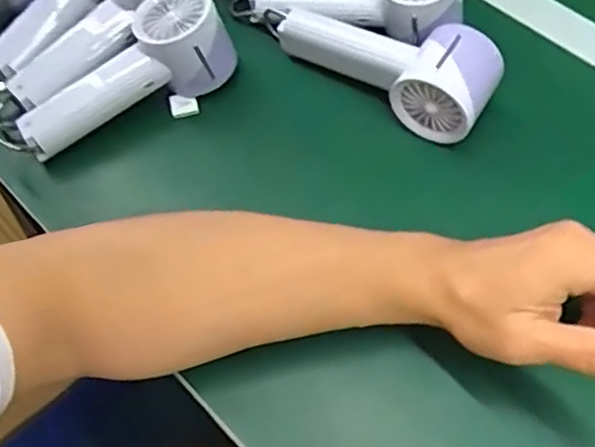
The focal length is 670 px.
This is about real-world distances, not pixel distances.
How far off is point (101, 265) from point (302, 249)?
0.386ft

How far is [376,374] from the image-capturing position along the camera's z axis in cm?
42.2

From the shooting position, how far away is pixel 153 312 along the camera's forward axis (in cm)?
40.1

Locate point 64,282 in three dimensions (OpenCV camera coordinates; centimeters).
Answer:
(-13.6, 3.4, 39.4)

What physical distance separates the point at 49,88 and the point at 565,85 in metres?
0.397

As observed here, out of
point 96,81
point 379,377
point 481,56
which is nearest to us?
point 379,377

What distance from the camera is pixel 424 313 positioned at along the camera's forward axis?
383mm

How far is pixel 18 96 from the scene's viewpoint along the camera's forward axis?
0.526 metres

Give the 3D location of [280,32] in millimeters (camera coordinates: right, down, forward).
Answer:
(-14, -154, 539)

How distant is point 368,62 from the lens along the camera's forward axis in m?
0.514

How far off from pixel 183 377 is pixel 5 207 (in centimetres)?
22.4

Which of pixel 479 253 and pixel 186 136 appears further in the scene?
pixel 186 136

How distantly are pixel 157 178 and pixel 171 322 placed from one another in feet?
0.591

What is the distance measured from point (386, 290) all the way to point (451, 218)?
0.193 m

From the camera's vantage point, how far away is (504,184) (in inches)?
20.39

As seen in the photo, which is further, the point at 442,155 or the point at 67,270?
the point at 442,155

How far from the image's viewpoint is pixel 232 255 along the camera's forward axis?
0.387 metres

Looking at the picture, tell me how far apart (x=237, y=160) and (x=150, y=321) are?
20.4 cm

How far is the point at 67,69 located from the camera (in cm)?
53.7

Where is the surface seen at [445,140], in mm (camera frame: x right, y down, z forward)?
(112, -63, 504)

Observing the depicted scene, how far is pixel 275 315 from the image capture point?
0.402 metres

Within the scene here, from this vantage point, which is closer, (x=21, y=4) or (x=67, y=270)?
(x=67, y=270)

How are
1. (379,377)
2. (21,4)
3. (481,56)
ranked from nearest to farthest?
(379,377) < (481,56) < (21,4)
